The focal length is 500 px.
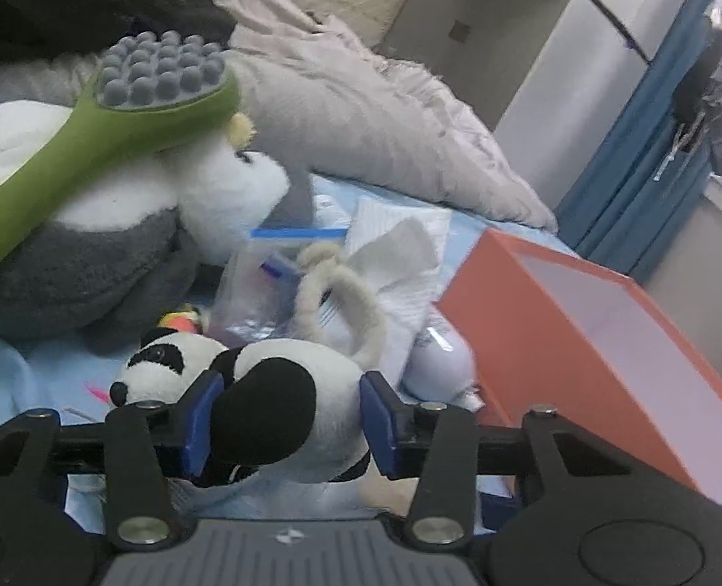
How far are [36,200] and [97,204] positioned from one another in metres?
0.042

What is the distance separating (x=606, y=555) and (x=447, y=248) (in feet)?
1.995

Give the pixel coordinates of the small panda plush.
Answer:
(257, 397)

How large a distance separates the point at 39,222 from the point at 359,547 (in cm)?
21.8

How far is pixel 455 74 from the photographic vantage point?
2135 mm

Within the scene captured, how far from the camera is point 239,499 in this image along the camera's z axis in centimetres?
23.6

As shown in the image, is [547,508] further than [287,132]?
No

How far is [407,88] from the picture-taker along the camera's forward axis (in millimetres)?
1257

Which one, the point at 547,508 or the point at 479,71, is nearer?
the point at 547,508

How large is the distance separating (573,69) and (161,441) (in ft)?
7.474

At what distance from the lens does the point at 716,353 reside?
1.925 m

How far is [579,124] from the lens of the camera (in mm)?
2148

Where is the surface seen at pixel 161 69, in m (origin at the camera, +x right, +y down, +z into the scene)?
(-0.114, -0.132, 0.256)

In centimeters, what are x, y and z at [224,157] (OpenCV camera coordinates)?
(-8.8, -8.9, 31.1)

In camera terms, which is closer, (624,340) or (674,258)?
(624,340)

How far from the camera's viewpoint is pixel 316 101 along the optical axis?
1.934ft

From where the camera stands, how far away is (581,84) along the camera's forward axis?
1.976 m

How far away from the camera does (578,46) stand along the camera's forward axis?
1.814 m
